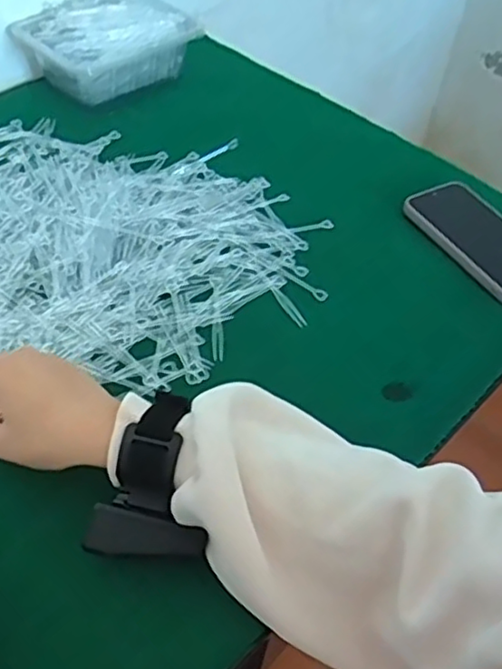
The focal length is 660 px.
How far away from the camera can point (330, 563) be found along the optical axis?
36.3cm

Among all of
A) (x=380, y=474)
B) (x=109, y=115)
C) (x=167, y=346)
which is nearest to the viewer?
(x=380, y=474)

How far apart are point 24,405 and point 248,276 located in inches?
9.67

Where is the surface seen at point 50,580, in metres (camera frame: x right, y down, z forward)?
(-0.136, 0.166, 0.432)

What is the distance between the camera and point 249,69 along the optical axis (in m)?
0.821

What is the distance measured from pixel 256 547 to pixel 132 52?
1.844ft

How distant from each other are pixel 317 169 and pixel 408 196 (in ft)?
0.329

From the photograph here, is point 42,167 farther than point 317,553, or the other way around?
point 42,167

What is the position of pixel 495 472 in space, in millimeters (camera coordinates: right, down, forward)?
(538, 306, 1433)

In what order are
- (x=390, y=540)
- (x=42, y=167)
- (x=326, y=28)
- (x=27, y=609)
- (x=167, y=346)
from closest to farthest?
1. (x=390, y=540)
2. (x=27, y=609)
3. (x=167, y=346)
4. (x=42, y=167)
5. (x=326, y=28)

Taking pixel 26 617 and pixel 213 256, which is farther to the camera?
pixel 213 256

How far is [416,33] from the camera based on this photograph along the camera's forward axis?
140.8 centimetres

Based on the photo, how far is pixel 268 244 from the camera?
61.7cm

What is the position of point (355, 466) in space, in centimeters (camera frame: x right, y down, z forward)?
(6.3, 8.0, 39.1)

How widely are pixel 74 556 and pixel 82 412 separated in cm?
10.9

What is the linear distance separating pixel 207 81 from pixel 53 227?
0.303 metres

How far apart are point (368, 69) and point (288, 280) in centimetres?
99.5

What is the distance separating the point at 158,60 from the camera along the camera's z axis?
77.5 cm

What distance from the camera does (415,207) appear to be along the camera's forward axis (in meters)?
0.658

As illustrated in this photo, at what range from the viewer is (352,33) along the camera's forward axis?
1.358 metres

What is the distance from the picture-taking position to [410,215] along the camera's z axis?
66.0 centimetres

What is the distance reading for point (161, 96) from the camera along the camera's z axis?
785 mm
